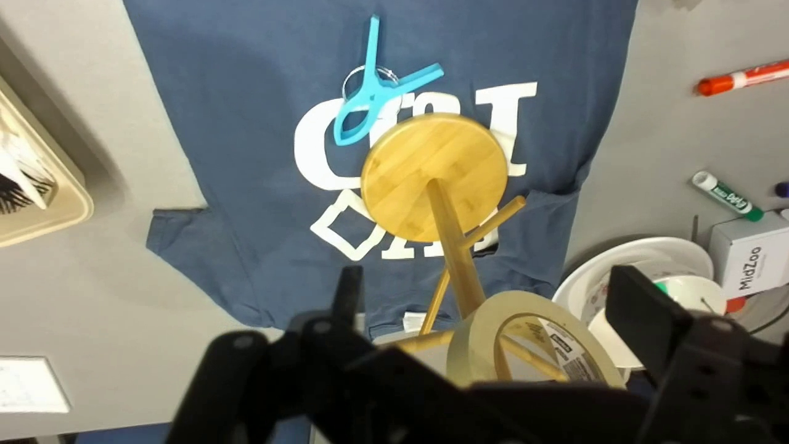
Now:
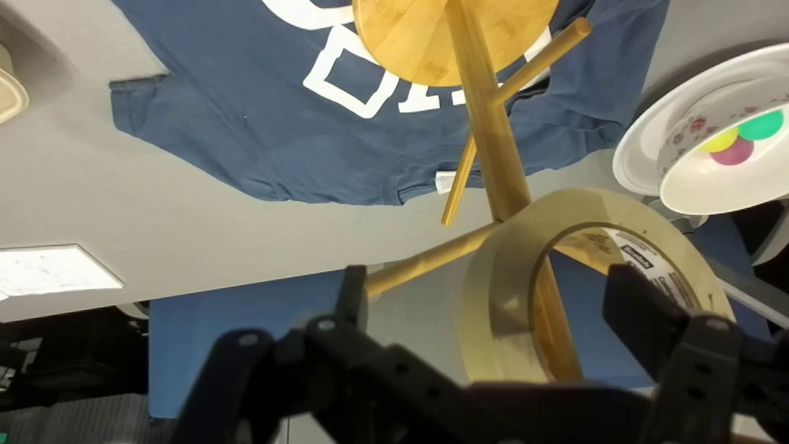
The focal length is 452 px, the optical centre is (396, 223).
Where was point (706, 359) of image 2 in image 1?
on the gripper
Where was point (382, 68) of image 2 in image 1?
[374, 222]
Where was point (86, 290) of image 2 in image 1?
[27, 412]
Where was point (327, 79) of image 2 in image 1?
[329, 226]
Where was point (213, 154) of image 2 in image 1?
[217, 278]
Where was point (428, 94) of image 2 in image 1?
[406, 246]
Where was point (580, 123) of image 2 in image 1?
[521, 281]
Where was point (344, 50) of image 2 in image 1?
[348, 207]
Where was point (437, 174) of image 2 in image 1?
[406, 314]
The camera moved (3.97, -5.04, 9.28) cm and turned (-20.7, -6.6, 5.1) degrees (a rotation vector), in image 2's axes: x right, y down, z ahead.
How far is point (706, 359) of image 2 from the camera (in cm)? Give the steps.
Same point in image 1: it moves with the camera, so can't triangulate
Depth by eye ≈ 9.4 cm
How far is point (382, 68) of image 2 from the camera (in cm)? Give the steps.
Same point in image 1: (374, 222)
Lens distortion: small
With the camera's turn undone = (374, 222) rotated by (20.7, 6.6, -5.1) degrees = (419, 51)
Shift in x = 419 - 382 = 37 px
Pixels from centre = 419 - 396 = 23 px
Depth = (focal length × move right - pixels from centre × move ahead) / shift = (452 × 3.97 - 23 × 9.28) / 37 = (1794.44 - 213.44) / 37 = 1581 / 37 = 42.7 cm
